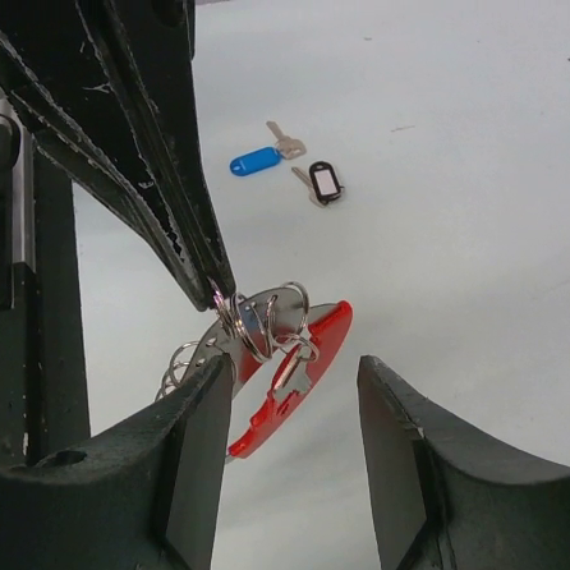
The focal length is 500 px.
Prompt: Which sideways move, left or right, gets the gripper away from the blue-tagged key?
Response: right

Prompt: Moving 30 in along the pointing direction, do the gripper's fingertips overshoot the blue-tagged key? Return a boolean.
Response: true

